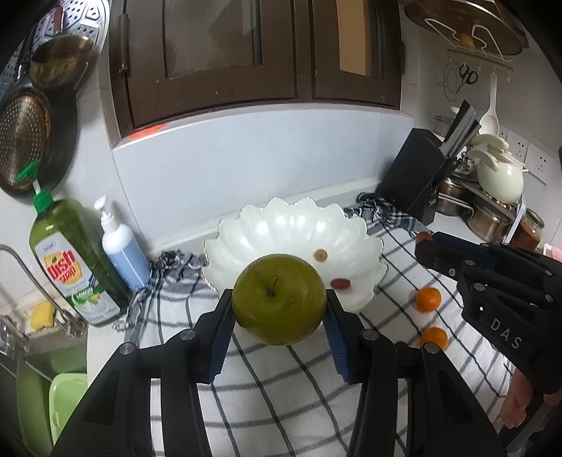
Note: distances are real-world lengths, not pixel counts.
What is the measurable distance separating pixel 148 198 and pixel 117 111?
0.180 metres

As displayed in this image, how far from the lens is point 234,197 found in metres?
0.403

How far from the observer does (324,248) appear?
399 millimetres

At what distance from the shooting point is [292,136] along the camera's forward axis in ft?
1.253

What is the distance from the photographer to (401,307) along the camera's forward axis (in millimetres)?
298

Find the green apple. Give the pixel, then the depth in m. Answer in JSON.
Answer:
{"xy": [279, 299], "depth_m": 0.091}

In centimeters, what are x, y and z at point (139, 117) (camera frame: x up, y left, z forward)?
(21.8, 24.8, 28.1)

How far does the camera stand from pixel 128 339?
251mm

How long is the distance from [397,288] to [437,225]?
0.946 ft

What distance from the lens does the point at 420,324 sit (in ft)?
0.878

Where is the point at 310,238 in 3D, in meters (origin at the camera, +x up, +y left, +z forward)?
(0.000, -0.062, 0.417)

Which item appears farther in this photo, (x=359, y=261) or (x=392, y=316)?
(x=359, y=261)

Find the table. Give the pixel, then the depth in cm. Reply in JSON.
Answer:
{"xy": [446, 220], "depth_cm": 48.5}

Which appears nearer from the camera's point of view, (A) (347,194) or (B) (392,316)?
(B) (392,316)

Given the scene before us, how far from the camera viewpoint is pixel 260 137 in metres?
0.355

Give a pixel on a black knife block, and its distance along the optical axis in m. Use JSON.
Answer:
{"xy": [415, 176], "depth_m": 0.409}

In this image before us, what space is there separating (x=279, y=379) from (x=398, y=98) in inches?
31.03

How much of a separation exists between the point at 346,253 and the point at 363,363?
0.318 metres

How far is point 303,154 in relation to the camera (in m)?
0.415

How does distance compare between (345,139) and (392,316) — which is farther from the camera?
(345,139)
